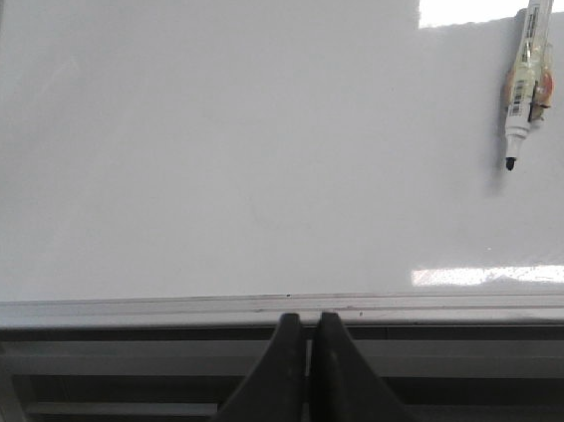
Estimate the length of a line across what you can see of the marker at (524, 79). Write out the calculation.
True size ≈ 2.7 cm
Opposite edges: (509, 79), (551, 81)
Size in pixels = √((551 − 509)² + (81 − 79)²) = 42 px
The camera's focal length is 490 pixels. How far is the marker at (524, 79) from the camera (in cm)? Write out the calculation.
Depth = focal length × true size / size in pixels = 490 × 2.7 / 42 = 31.5 cm
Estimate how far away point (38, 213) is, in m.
0.36
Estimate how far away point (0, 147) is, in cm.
37.9
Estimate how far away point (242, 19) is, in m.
0.37
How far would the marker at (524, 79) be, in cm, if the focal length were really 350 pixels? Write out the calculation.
Depth = focal length × true size / size in pixels = 350 × 2.7 / 42 = 22.5 cm
